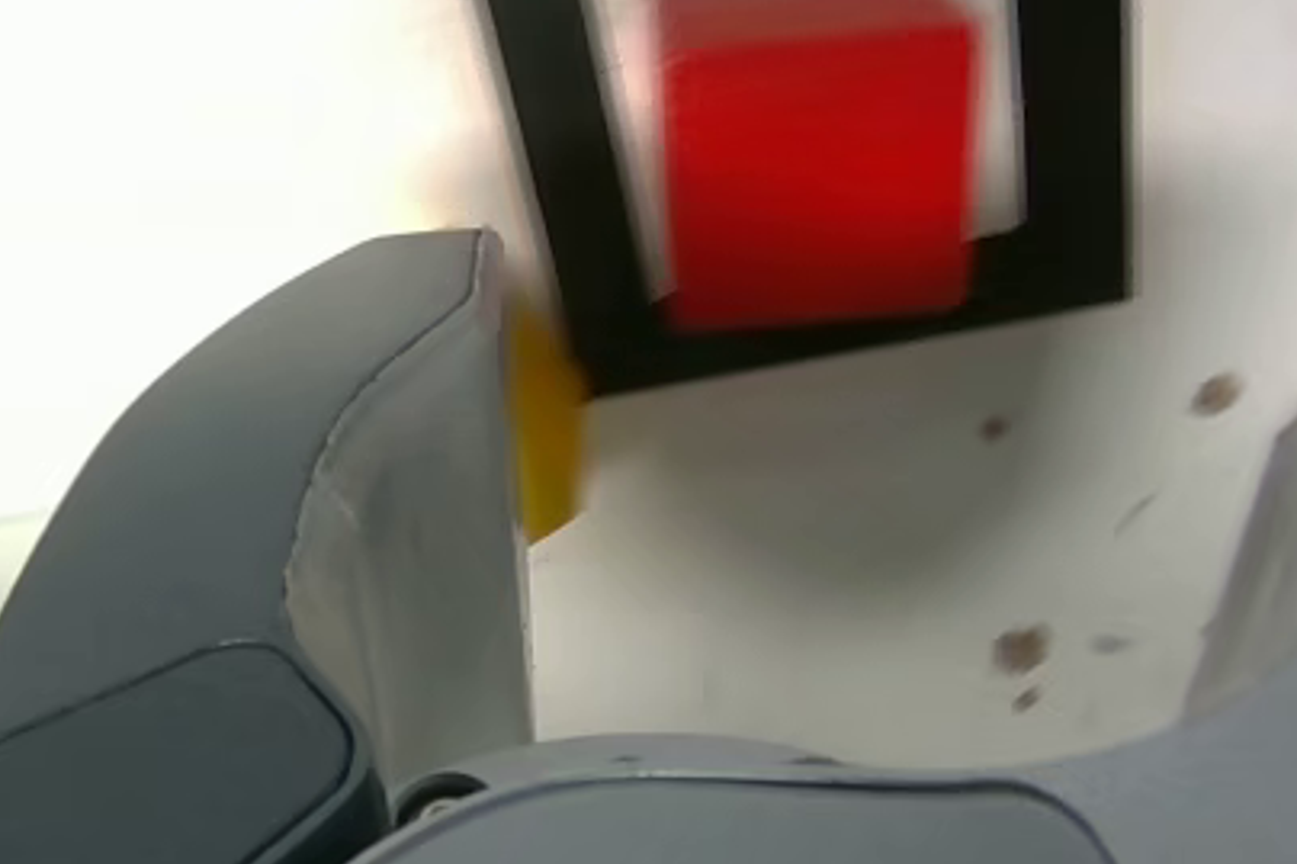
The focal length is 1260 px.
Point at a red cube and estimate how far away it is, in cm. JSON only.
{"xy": [813, 81], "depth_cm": 15.9}
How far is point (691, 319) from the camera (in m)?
0.177
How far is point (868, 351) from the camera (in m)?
0.223
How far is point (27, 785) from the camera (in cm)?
6.9
